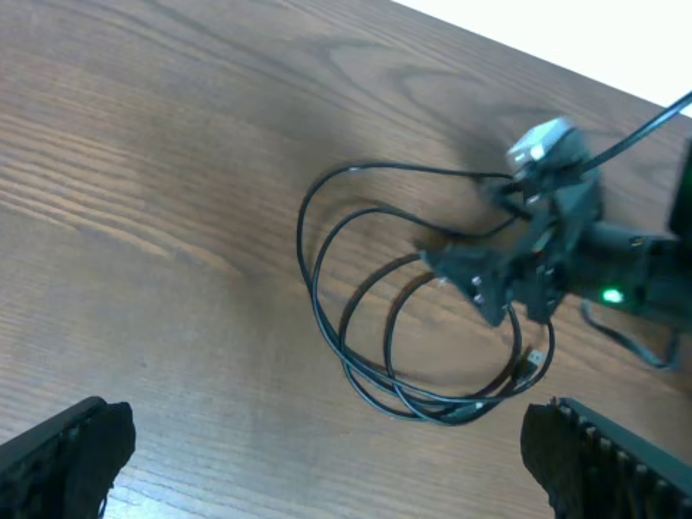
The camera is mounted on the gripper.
depth reading for the spot at [391, 372] ... 400 mm
the spot at [142, 117] range from camera ... 409 mm
the spot at [33, 446] z distance from camera ... 70 mm
depth at the spot at [43, 48] ... 404 mm
the spot at [267, 130] depth from viewpoint ... 438 mm
